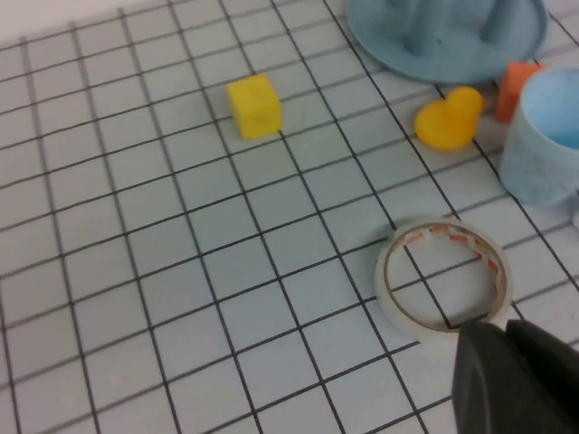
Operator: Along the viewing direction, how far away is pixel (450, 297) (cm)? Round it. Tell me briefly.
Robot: That's 40cm.
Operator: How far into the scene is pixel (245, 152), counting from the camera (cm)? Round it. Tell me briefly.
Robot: Looks like 47cm.
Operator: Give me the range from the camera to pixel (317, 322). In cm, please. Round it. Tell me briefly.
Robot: About 39cm from the camera.
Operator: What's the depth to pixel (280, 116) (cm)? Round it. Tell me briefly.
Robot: Estimated at 49cm.
